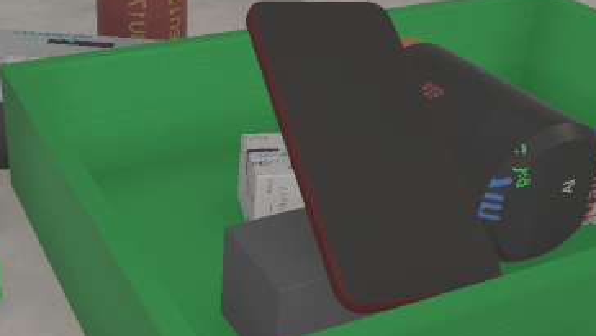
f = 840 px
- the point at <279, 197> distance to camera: 42.5 centimeters.
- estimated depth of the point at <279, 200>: 42.6 centimeters.
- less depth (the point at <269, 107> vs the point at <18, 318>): The point at <18, 318>.
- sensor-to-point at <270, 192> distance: 42.2 centimeters.
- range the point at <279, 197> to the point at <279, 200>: 0.2 centimeters.
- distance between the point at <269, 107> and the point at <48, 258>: 17.9 centimeters.
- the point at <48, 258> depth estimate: 41.0 centimeters.
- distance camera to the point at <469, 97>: 43.2 centimeters.
